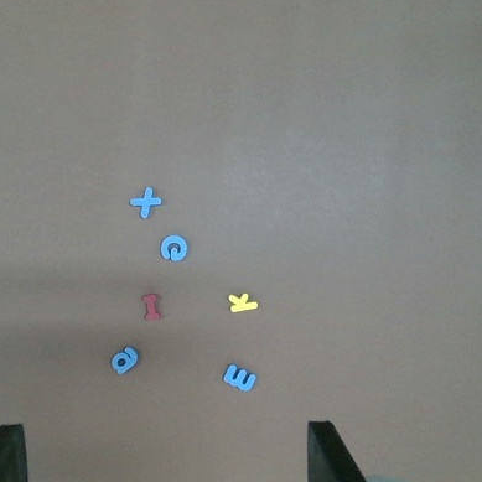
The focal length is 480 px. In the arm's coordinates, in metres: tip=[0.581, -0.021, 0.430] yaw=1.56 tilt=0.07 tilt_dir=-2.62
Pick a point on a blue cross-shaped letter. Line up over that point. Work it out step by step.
Blue cross-shaped letter: pixel (145, 201)
Going straight down, the gripper lands at: (200, 285)
Error right in the picture: about -0.066 m
Error up in the picture: about 0.105 m
Picture right, in the arm's axes = (cos(yaw), sin(yaw)) = (cos(1.56), sin(1.56)) = (0.011, 1.000)
Picture up, in the arm's axes = (-sin(yaw), cos(yaw)) = (-1.000, 0.011)
Move = error right * picture right + error up * picture up = -0.066 * (0.011, 1.000) + 0.105 * (-1.000, 0.011) = (-0.106, -0.065) m
Goal = tip + move = (0.581, -0.021) + (-0.106, -0.065) = (0.475, -0.086) m
Distance to move = sqrt((-0.106)^2 + (-0.065)^2) = 0.124 m
Lined up before the move (within 0.02 m)? 0.124 >= 0.02, so no
